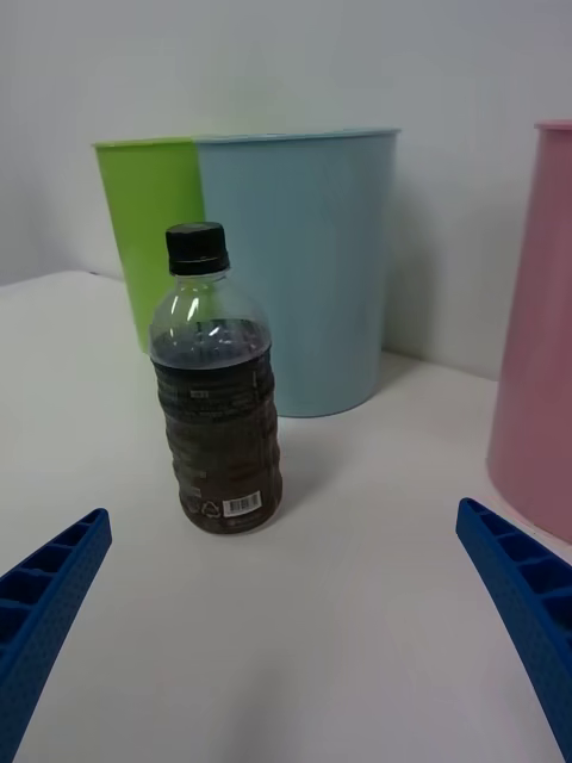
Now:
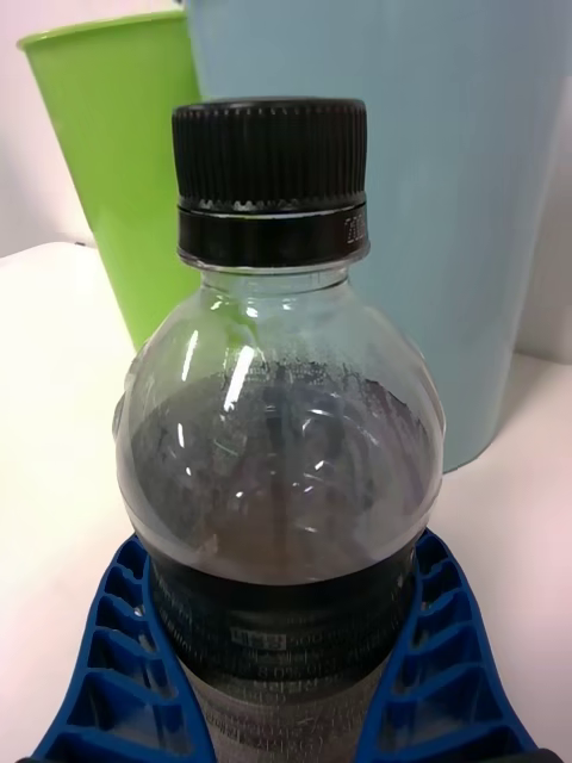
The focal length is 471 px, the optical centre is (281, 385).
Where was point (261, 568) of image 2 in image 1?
[211, 362]
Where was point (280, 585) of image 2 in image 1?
[217, 370]
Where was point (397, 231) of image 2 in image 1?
[295, 263]
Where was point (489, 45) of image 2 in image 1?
[330, 183]
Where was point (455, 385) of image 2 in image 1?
[336, 353]
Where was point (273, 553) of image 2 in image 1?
[215, 357]
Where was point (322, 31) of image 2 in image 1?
[256, 173]
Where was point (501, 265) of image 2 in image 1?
[354, 285]
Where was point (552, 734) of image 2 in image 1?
[357, 510]
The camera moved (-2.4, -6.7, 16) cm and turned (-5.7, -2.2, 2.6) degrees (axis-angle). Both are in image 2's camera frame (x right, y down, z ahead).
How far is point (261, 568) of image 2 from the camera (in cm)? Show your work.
Match in image 1: (211, 362)
Lens distortion: small
Without the rotation = (211, 362) rotated by (5.7, 2.2, -2.6) degrees = (227, 318)
Parallax in y = 318 - 568 = -250 px
Pixels from centre = 318 - 385 = -67 px
Depth = (focal length * move down - pixels from centre * move ahead) / parallax = (471 * (-6.7) - (-67) * 16) / (-250) = (-3155.7 - (-1072)) / (-250) = -2083.7 / (-250) = 8.3 cm
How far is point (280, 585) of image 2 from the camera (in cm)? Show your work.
Match in image 1: (217, 370)
Lens distortion: small
Without the rotation = (217, 370) rotated by (5.7, 2.2, -2.6) degrees = (233, 326)
Parallax in y = 326 - 585 = -259 px
Pixels from centre = 326 - 385 = -59 px
Depth = (focal length * move down - pixels from centre * move ahead) / parallax = (471 * (-6.7) - (-59) * 16) / (-259) = (-3155.7 - (-944)) / (-259) = -2211.7 / (-259) = 8.5 cm
